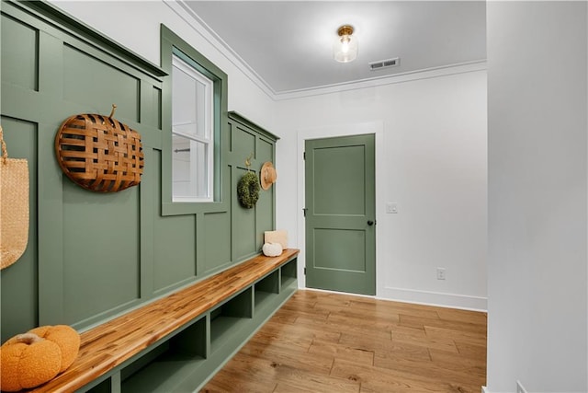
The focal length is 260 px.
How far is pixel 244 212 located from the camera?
113 inches

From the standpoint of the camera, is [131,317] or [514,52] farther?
[131,317]

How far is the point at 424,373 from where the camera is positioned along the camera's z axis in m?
1.80

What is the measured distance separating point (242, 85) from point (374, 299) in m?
2.93

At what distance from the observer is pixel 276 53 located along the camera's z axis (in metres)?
2.70

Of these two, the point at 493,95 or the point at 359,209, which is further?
the point at 359,209

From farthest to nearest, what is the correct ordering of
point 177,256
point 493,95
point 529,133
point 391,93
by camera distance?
point 391,93
point 177,256
point 493,95
point 529,133

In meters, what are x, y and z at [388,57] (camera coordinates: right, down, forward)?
(1.00, -1.47, 2.77)

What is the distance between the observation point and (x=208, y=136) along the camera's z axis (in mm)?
2482

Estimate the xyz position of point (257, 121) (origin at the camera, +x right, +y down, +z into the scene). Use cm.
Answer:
(-46, -95, 327)

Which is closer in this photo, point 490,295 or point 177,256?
point 490,295

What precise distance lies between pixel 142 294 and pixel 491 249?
208 centimetres

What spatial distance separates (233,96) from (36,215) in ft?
6.64

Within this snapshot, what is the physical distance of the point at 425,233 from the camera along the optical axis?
301 cm

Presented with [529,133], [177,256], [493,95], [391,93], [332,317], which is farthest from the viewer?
[391,93]

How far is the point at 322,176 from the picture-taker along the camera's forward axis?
11.3 ft

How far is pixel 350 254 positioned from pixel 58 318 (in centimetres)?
278

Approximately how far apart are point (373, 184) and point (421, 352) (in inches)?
70.5

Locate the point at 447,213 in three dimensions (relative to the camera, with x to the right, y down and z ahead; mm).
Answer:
(1735, 197, 2938)

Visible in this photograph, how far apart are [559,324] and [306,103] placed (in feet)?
10.6

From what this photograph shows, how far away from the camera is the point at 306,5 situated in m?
2.03

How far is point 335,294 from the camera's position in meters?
3.30

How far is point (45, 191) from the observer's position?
1.18 metres
